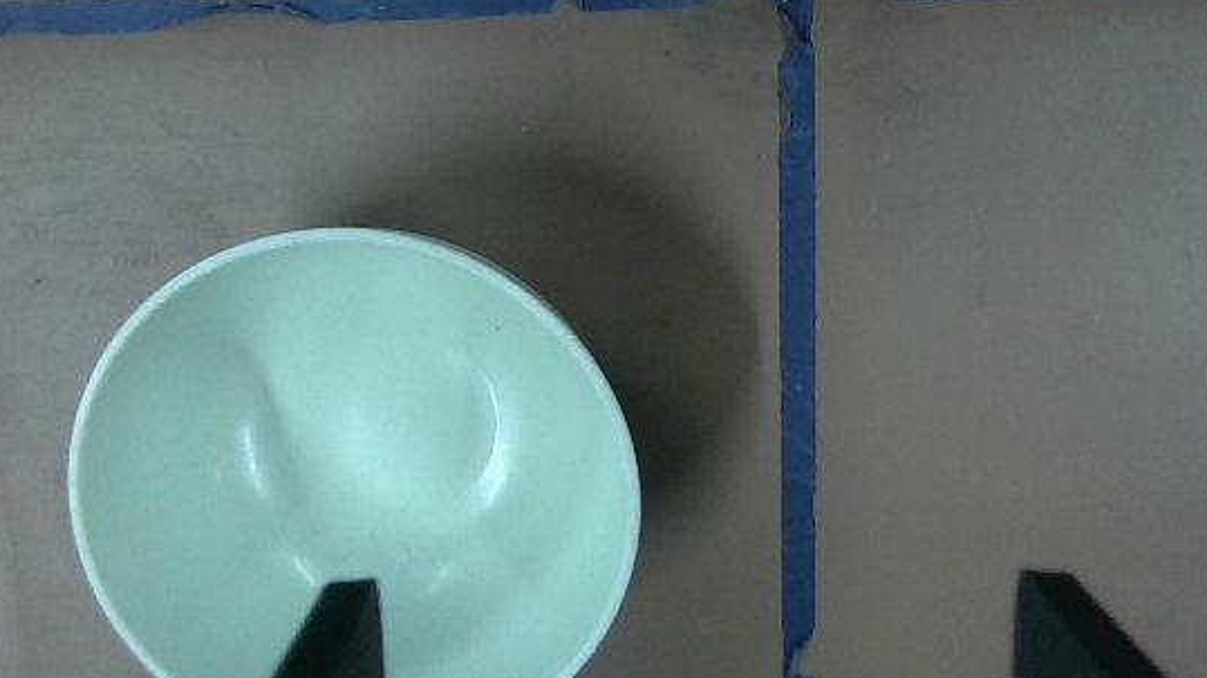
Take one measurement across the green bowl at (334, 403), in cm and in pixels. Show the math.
True span ≈ 13.3 cm
Opposite edges: (78, 410), (632, 559)
Span in pixels = √((632 - 78)² + (559 - 410)²) = 574 px
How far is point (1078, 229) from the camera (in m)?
0.282
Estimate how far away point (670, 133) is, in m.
0.278
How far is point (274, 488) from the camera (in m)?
0.291
